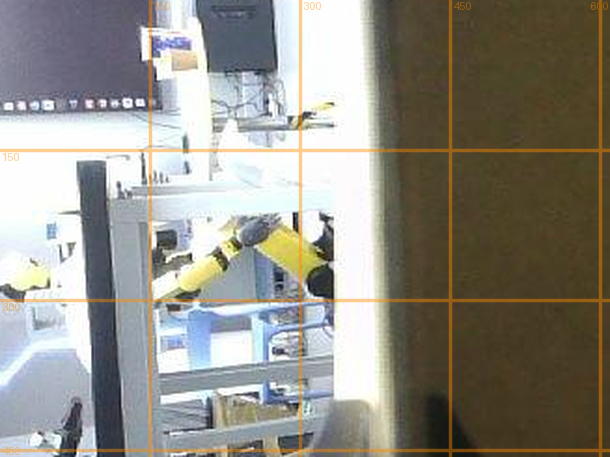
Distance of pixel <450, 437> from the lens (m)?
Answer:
0.10 m.
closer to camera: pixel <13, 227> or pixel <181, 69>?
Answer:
Pixel <181, 69>.
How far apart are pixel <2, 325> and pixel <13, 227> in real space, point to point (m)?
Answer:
0.67 m.
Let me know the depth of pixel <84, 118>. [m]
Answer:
6.35 m.
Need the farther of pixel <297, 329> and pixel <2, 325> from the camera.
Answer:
Pixel <2, 325>.
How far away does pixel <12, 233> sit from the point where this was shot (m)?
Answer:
6.35 m.
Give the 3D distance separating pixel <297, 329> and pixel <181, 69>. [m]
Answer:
1.79 m.
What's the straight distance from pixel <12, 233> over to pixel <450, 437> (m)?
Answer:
6.54 m.
